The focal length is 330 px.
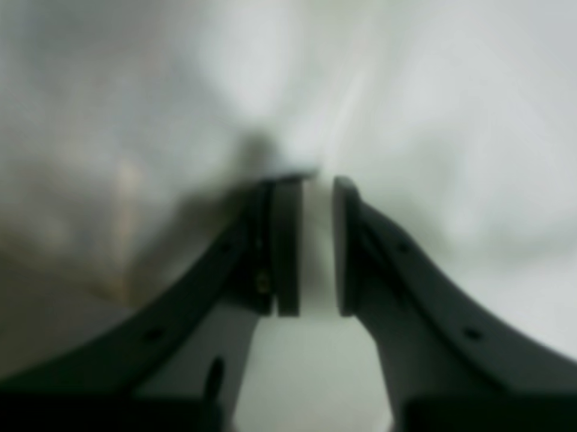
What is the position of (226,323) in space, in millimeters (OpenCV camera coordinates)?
(-14, 24, 75)

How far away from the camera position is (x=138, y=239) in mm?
135

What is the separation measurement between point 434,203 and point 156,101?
113 mm

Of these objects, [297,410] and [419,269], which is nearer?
[419,269]

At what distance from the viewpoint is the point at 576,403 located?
0.121 ft

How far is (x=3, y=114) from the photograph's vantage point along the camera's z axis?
138mm

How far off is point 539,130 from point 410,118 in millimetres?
49

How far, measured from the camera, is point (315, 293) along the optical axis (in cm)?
12.4

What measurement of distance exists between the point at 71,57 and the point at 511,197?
6.95 inches

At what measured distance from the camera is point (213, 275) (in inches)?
2.97

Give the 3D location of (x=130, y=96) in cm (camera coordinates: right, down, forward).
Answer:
(-6.0, -4.6, 13.1)

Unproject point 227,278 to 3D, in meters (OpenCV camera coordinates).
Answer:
(-0.013, 0.014, 0.075)

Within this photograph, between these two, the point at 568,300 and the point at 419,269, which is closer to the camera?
the point at 419,269

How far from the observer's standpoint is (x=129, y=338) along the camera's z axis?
5.9 centimetres

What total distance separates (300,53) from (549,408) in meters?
0.12

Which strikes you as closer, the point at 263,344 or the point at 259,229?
the point at 259,229

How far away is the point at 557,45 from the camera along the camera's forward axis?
11.4 centimetres

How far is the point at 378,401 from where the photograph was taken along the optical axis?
126 millimetres

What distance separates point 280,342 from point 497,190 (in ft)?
0.34

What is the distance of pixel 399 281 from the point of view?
70mm

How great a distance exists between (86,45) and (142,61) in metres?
0.02
